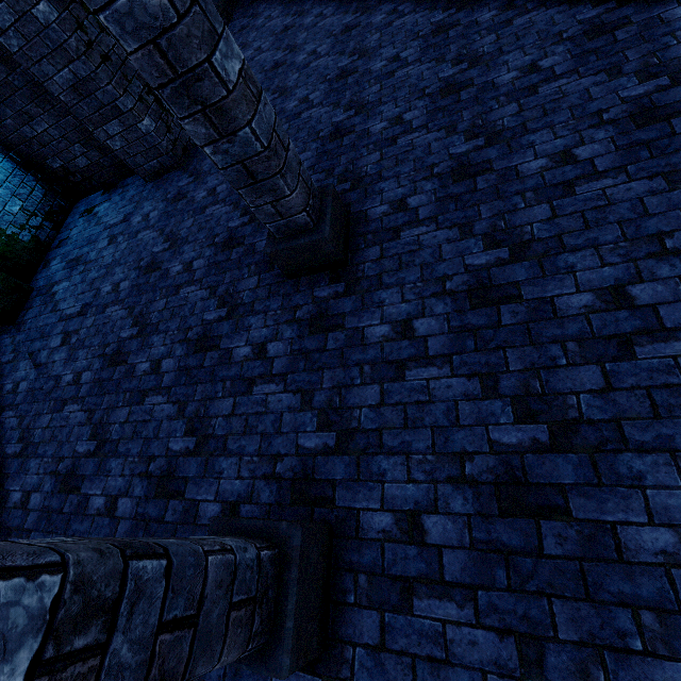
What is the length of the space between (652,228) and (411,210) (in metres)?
1.94

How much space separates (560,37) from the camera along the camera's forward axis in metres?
3.76

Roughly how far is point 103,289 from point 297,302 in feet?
12.5

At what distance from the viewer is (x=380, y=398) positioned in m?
2.75

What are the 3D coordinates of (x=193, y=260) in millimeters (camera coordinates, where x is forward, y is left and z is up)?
(4766, 2063, 1124)

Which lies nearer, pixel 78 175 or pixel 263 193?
pixel 263 193

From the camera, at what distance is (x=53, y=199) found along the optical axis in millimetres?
7375

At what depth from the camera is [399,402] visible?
2672mm

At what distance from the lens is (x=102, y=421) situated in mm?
4016

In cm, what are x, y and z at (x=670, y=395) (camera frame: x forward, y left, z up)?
(203, -197, -33)

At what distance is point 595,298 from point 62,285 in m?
7.86

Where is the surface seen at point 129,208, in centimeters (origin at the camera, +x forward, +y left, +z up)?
(649, 402, 252)

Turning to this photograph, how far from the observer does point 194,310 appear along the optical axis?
4254mm

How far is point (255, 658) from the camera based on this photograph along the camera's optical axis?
1.83 meters

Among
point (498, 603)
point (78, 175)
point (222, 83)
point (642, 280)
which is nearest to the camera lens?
point (498, 603)

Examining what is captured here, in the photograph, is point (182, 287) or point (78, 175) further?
point (78, 175)

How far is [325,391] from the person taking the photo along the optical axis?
2.99m

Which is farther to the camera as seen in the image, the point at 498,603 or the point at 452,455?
the point at 452,455

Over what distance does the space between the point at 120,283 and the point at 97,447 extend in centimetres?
263

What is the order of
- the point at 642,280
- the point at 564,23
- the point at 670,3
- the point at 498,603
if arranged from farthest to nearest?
the point at 564,23
the point at 670,3
the point at 642,280
the point at 498,603

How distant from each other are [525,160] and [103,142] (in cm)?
670

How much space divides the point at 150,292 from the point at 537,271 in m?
4.78

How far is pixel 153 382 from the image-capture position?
13.0 feet
